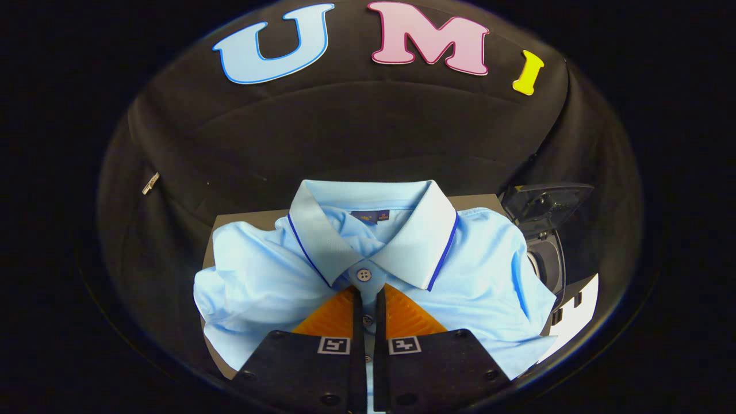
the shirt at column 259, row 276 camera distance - 13.7 centimetres
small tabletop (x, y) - column 477, row 201
